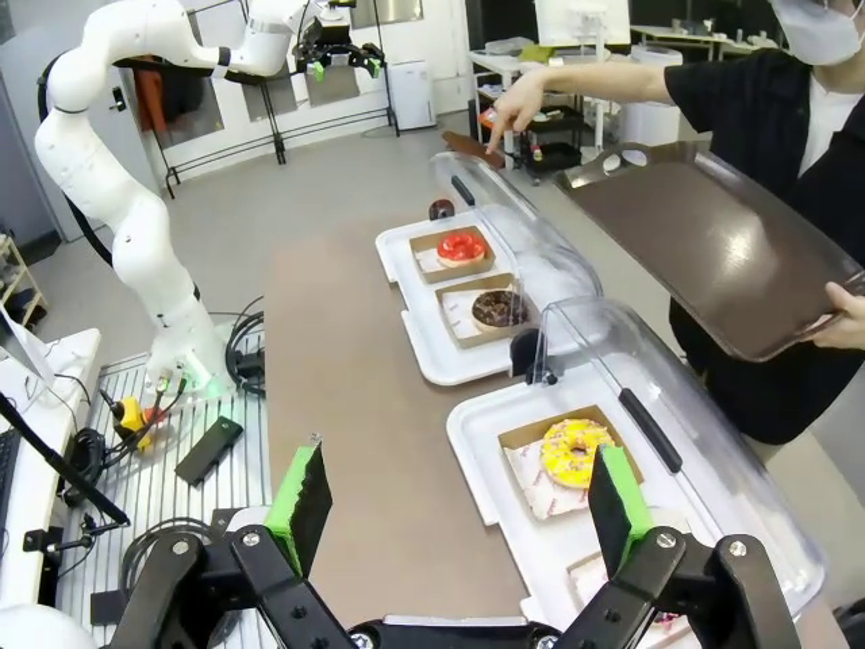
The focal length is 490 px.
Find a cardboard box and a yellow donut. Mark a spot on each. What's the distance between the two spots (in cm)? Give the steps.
Cardboard box: pixel (466, 334), depth ~ 77.3 cm
Yellow donut: pixel (569, 467), depth ~ 55.8 cm
Offset in the image plane ~ 19.4 cm
Depth offset = 77.3 - 55.8 = 21.5 cm
Straight-line distance = sqrt(offset in the image plane**2 + depth offset**2) = sqrt(19.4**2 + 21.5**2) = 29.0 cm
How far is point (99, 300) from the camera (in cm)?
267.8
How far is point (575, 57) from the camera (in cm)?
282.1
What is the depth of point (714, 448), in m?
0.563
